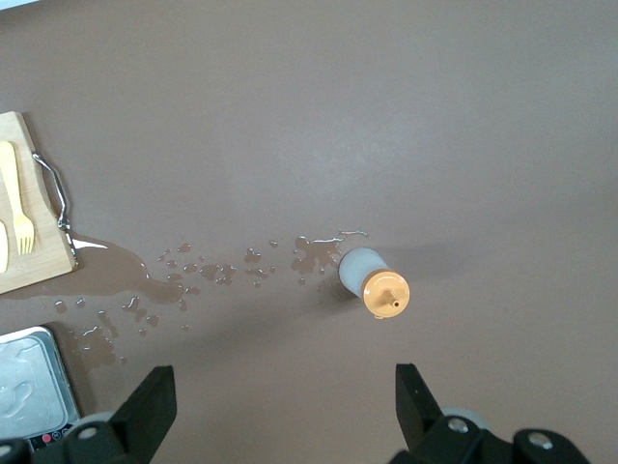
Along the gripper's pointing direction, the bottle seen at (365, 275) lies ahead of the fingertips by 11 in.
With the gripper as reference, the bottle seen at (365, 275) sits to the right.
